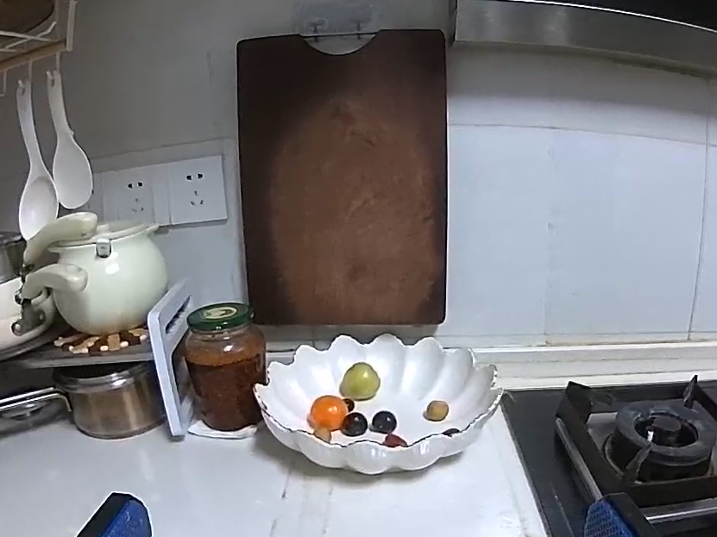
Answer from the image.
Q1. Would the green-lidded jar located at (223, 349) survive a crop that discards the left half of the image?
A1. no

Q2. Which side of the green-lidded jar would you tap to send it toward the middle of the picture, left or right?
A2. left

